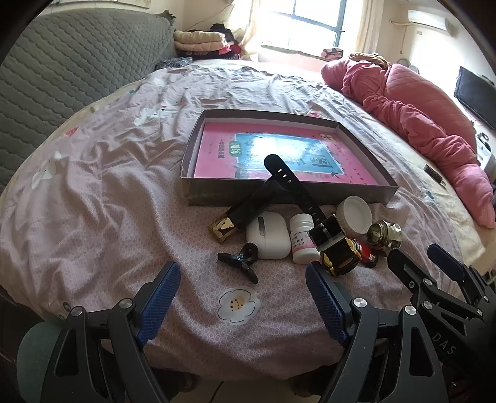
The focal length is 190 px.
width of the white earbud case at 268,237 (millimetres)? around 43 mm
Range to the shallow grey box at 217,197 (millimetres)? around 205 mm
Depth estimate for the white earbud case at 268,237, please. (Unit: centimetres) around 18.0 cm
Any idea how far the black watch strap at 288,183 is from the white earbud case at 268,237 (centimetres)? around 6.0 cm
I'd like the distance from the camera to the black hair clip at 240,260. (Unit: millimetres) around 160 mm
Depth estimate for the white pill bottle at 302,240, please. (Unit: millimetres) around 173 mm
